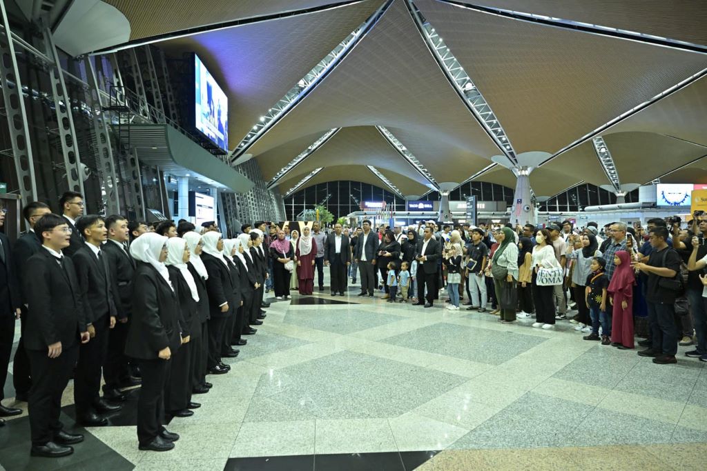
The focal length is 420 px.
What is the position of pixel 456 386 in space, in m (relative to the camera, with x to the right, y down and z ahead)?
(1.04, 1.52, 4.29)

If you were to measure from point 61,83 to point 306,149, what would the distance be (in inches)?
1097

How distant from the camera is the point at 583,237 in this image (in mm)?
6668

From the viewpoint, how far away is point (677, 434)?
10.6 feet

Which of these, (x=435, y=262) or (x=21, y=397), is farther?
(x=435, y=262)

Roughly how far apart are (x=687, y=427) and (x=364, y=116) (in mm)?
23107

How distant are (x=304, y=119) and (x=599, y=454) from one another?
2259 cm

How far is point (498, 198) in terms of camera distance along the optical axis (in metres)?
51.8

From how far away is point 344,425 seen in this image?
3.37 metres

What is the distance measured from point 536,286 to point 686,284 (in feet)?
7.32

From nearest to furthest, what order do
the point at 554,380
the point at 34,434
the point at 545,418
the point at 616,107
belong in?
the point at 34,434 → the point at 545,418 → the point at 554,380 → the point at 616,107

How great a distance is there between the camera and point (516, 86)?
19.4 meters

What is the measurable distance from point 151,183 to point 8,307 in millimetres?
10788

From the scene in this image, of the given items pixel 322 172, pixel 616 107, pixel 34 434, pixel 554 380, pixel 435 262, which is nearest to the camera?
pixel 34 434

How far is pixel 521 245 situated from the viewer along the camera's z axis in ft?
25.3

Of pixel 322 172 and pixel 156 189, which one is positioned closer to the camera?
pixel 156 189

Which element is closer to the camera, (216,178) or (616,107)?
(216,178)

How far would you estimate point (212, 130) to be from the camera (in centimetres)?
1634

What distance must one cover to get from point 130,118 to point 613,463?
13549 millimetres

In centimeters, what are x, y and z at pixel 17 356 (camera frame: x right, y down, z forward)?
(-303, 110, 383)

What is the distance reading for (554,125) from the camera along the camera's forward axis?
22.8 m

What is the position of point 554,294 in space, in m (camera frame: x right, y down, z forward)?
(3.74, 1.09, 7.90)

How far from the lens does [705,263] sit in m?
4.75
